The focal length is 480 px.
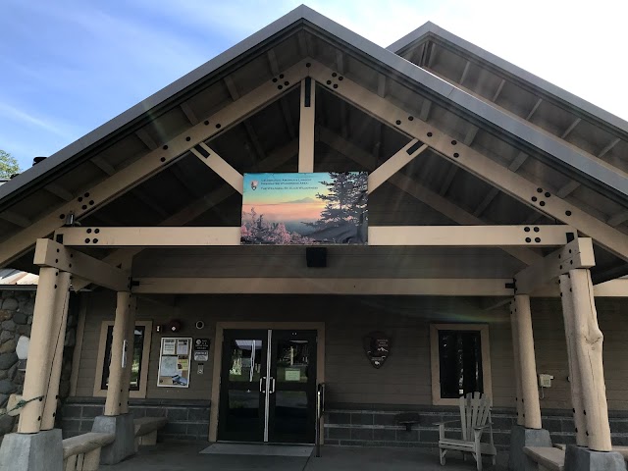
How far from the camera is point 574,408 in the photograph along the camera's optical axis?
476 centimetres

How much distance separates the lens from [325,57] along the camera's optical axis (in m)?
5.68

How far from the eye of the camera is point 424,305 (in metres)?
8.41

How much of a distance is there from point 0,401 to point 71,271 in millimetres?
4342

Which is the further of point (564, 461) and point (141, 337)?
point (141, 337)

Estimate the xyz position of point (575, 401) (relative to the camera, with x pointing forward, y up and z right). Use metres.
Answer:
(4.73, -1.64, 2.58)

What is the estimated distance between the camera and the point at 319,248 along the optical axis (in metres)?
7.64

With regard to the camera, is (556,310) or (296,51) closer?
(296,51)

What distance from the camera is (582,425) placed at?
4625 millimetres

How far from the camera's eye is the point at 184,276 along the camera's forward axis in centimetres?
800

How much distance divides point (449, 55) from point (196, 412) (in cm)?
813

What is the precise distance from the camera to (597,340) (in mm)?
4590

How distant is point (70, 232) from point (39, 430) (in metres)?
2.09

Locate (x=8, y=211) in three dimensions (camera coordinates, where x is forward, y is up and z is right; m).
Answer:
(5.02, 0.25, -3.20)

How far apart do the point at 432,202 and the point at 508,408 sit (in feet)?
12.0

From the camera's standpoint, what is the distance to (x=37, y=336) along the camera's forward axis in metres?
5.00

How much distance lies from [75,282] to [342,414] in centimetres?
476

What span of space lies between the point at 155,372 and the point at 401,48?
24.4 ft

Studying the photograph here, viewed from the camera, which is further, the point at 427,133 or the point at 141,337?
the point at 141,337

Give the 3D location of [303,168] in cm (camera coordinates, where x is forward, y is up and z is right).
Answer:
(533, 75, -11)

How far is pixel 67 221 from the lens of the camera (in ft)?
17.6
